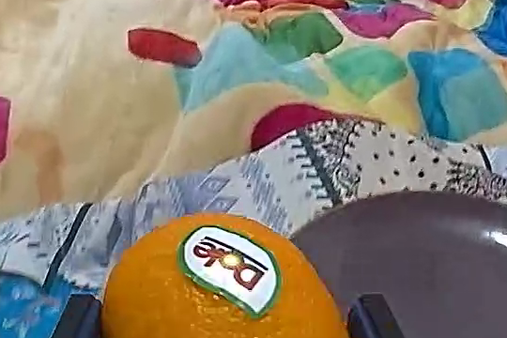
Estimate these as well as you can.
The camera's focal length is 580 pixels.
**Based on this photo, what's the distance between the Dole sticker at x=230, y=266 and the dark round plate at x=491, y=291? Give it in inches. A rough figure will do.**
around 10 in

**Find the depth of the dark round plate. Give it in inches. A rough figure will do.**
around 11 in

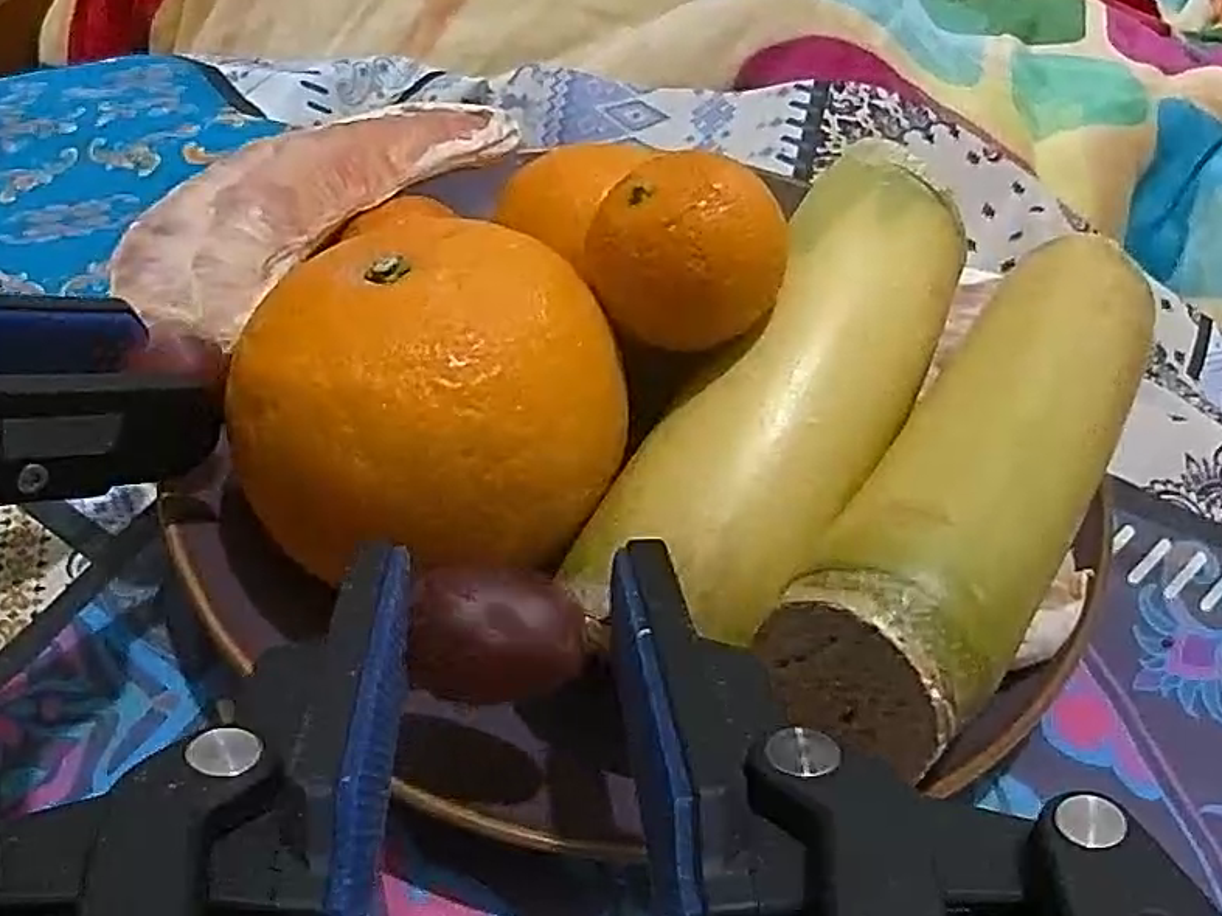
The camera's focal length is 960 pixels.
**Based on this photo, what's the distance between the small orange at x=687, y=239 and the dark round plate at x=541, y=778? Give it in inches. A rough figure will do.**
around 3 in

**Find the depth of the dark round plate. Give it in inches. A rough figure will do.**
around 5 in

